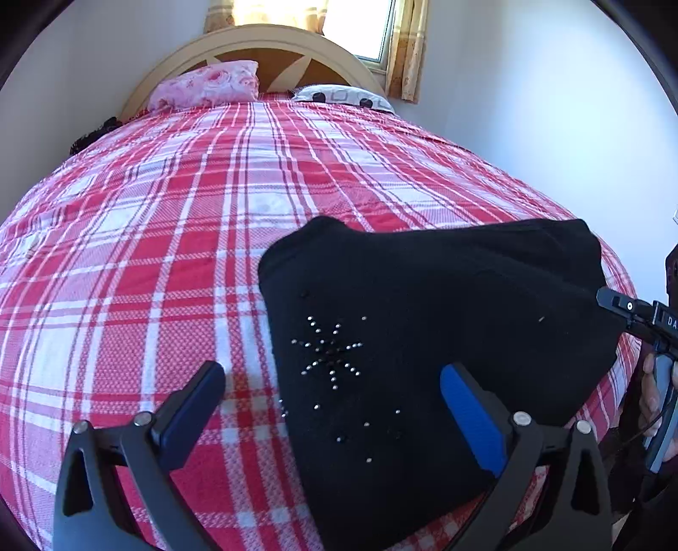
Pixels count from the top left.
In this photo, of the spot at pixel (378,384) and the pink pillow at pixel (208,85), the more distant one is the pink pillow at pixel (208,85).
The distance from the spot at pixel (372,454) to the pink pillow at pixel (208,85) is 132.4 centimetres.
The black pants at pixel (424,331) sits 11.6 centimetres from the camera.
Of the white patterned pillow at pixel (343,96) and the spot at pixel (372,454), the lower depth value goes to the spot at pixel (372,454).
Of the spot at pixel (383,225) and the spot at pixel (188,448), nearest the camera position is the spot at pixel (188,448).
